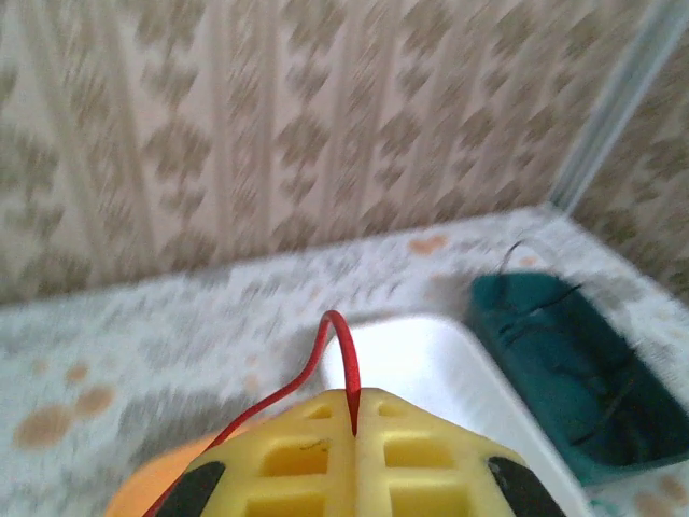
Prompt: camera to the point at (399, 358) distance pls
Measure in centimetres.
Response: 46 cm.

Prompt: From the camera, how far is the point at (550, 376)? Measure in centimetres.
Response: 49 cm.

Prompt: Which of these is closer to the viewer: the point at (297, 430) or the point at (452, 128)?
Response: The point at (297, 430).

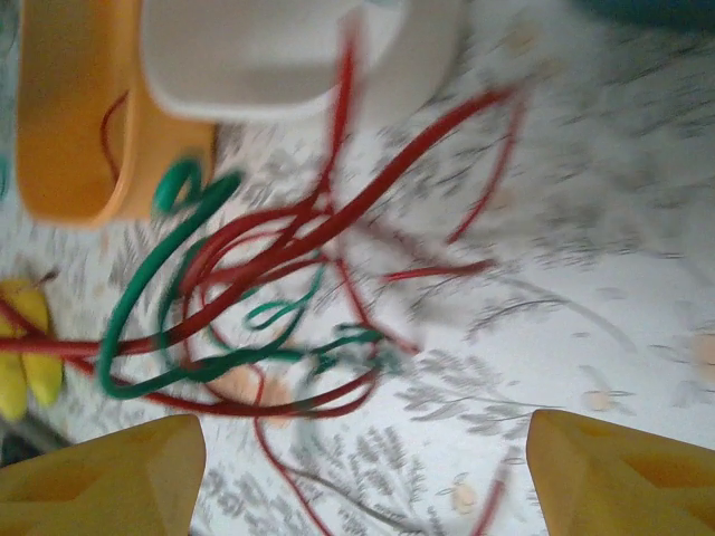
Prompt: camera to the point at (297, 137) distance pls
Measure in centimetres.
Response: 25 cm.

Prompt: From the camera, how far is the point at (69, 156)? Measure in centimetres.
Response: 34 cm.

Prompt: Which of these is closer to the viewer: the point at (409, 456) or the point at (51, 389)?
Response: The point at (409, 456).

